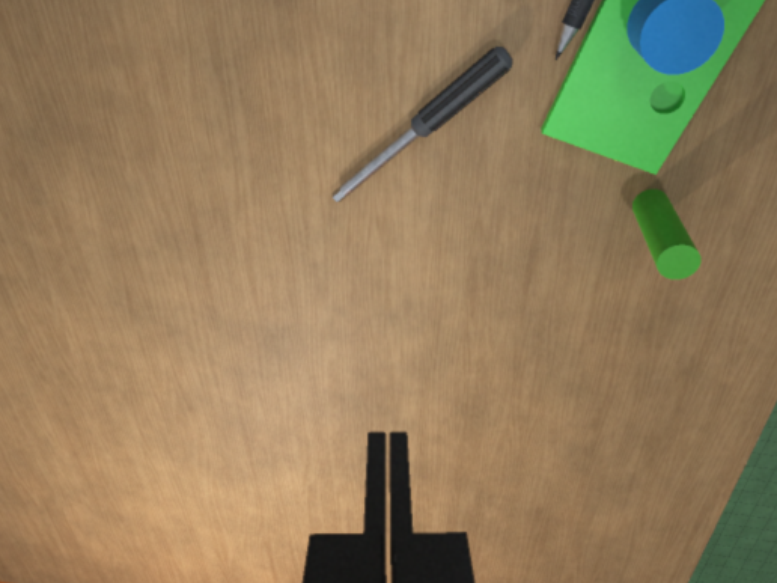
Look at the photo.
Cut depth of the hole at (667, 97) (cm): 0.7
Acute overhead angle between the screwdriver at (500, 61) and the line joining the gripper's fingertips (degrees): 43
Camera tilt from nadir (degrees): 36
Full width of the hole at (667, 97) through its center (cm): 2.0
